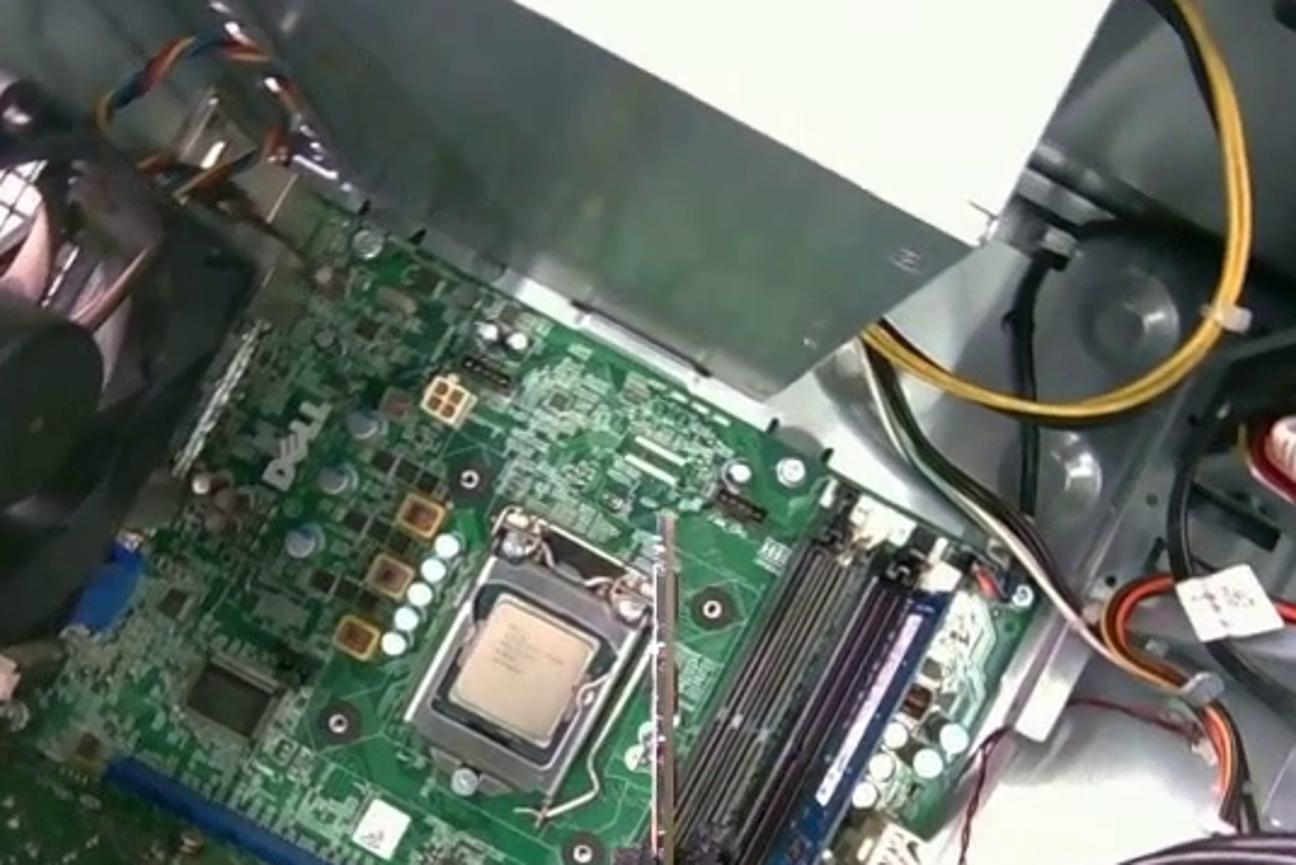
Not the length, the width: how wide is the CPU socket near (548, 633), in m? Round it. around 0.05 metres
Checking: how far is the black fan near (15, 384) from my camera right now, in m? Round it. around 0.15 metres
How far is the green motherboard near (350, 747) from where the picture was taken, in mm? around 261 millimetres
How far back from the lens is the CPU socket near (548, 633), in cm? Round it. around 26 centimetres
